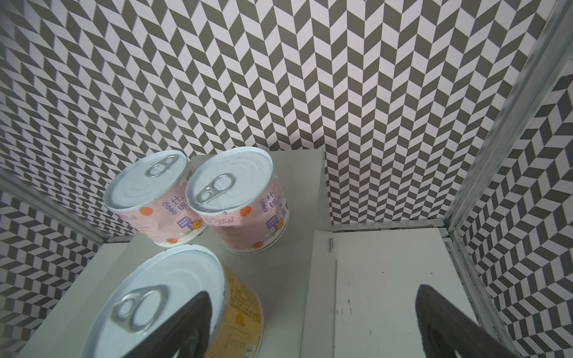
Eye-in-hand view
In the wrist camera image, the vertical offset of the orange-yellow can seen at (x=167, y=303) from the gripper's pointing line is 1.3cm down.
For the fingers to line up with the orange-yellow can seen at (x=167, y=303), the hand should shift 7.5cm to the left.
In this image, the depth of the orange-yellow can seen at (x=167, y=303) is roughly 10.8cm.
